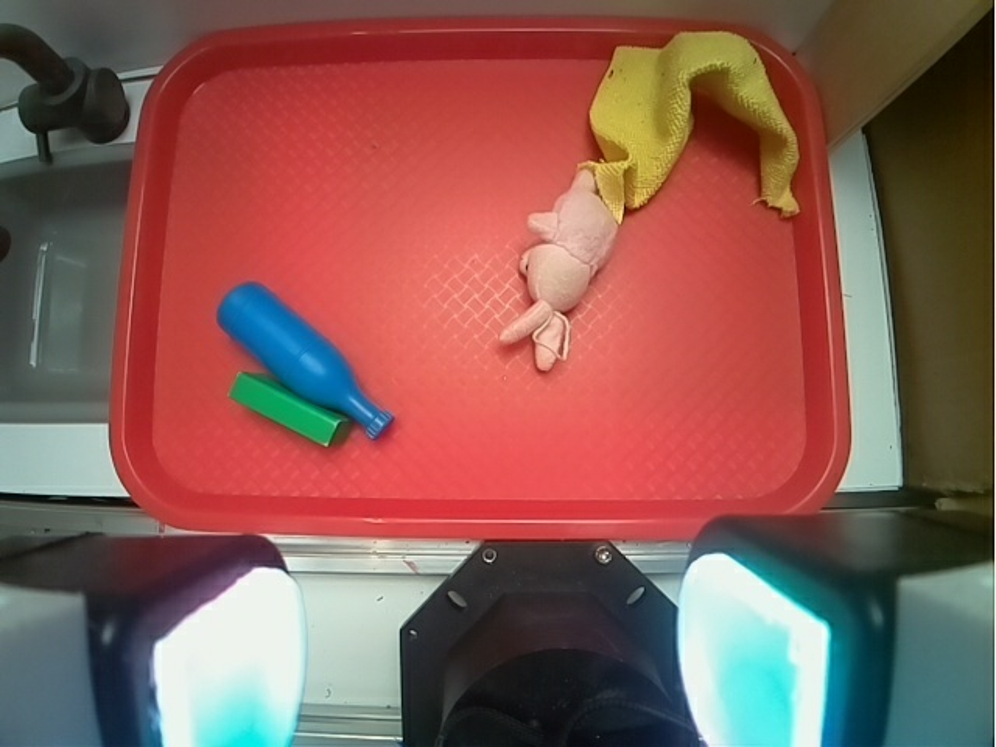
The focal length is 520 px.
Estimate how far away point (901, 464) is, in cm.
31.3
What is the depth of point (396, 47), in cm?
33.3
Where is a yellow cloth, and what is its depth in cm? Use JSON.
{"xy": [683, 111], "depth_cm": 29.7}
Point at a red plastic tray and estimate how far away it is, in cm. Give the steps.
Location: (469, 514)
Opposite edges: (122, 279), (838, 279)
Span in the image = 838 − 122 = 716 px
Physical span ≈ 45.0 cm
Distance from the camera = focal length × physical span ÷ span in the image = 520 × 45.0 ÷ 716 = 32.7 cm
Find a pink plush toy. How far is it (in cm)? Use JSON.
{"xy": [559, 268], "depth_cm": 29.3}
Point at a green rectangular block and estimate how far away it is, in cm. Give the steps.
Location: (285, 408)
Opposite edges: (236, 381), (336, 434)
Span in the image = √((336 − 236)² + (434 − 381)²) = 113 px
Physical span ≈ 6.9 cm
Distance from the camera = focal length × physical span ÷ span in the image = 520 × 6.9 ÷ 113 = 31.8 cm
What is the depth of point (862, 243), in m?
0.33
